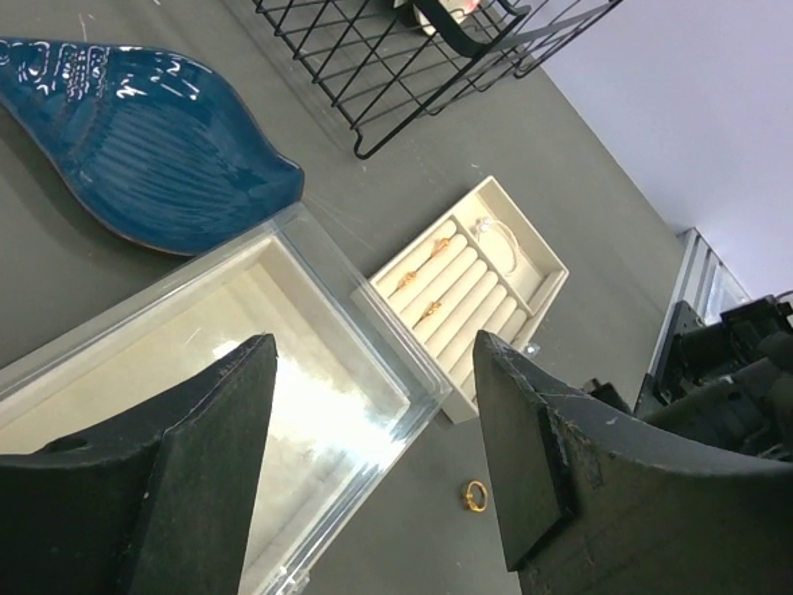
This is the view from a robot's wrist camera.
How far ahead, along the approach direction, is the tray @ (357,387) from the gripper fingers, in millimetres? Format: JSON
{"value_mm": 74}
